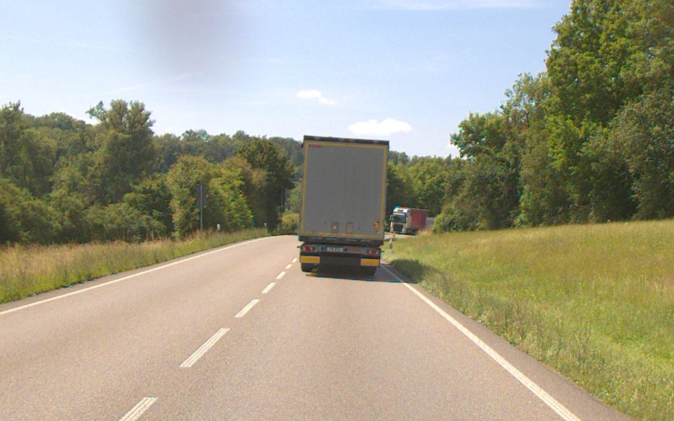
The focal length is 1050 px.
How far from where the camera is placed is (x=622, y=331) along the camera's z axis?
1538 cm

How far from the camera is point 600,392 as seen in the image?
9591 mm

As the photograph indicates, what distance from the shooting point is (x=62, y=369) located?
10.6 meters

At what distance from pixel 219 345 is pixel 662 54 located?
5994 cm

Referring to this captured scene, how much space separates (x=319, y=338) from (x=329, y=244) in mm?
16811

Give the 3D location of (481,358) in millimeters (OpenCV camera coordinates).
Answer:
(1635, 1600, 11793)

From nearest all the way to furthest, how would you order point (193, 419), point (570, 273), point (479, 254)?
point (193, 419) < point (570, 273) < point (479, 254)

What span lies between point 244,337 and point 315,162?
56.0 feet

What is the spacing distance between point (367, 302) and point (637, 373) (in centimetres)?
1092

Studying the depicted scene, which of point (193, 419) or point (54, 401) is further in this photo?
point (54, 401)

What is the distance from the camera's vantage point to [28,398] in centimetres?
885

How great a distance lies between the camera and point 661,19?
72.3 meters

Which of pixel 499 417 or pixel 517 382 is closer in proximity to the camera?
pixel 499 417

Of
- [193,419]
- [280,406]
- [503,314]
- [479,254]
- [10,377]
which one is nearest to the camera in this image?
[193,419]

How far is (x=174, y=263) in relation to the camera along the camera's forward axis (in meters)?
32.3

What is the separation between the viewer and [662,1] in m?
68.5

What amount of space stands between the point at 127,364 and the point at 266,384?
1.92 meters

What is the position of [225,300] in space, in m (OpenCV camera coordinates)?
(-2.05, 1.59, 19.40)

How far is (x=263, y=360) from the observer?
11554 millimetres

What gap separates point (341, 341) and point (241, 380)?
3.58 meters

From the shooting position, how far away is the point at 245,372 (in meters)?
10.6

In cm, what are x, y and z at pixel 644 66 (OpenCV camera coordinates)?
(2004, -895, 6787)

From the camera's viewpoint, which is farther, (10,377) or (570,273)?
(570,273)
